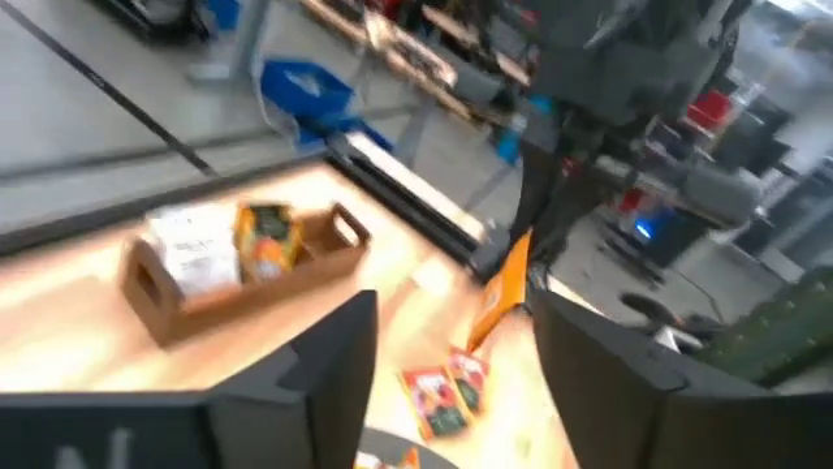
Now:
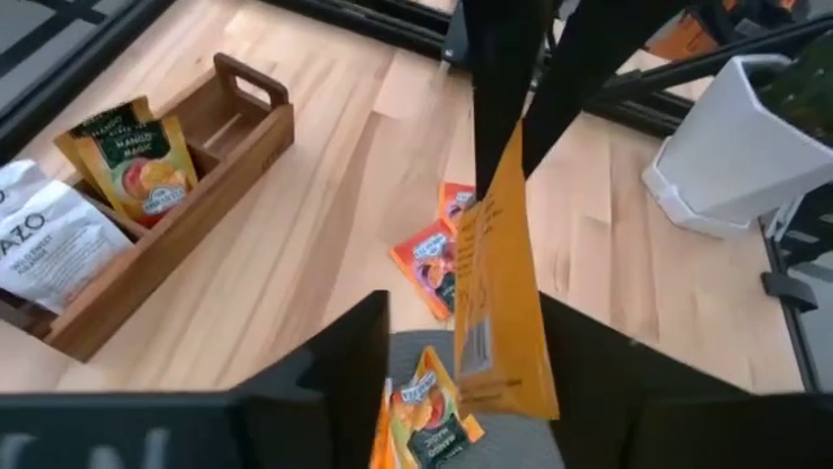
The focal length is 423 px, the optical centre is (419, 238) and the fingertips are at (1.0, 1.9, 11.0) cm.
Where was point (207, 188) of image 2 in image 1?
[295, 273]
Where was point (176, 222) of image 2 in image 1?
[268, 284]
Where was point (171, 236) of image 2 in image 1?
[260, 291]
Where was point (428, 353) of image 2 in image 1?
[413, 454]
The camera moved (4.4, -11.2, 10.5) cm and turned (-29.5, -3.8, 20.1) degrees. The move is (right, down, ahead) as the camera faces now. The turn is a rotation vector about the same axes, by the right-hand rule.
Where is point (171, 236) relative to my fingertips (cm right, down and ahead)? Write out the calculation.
Same point in image 1: (260, 291)
Lens distortion: small
Corrected for the turn = (260, 291) rotated by (29.5, 3.8, -20.1) degrees = (275, 120)
Shift in y = 120 - 236 = -116 px
Pixels from centre = 120 - 238 = -118 px
Depth = (focal length * move down - pixels from centre * move ahead) / shift = (423 * (-11.2) - (-118) * 10.5) / (-116) = (-4737.6 - (-1239)) / (-116) = -3498.6 / (-116) = 30.2 cm
Right of the camera ≈ -17.9 cm
Down from the camera ≈ -0.1 cm
From the fingertips = (right, down, depth) - fingertips = (-17.9, -0.1, 30.2) - (1.0, 1.9, 11.0) = (-18.9, -2.0, 19.2) cm
Between the fingers? no
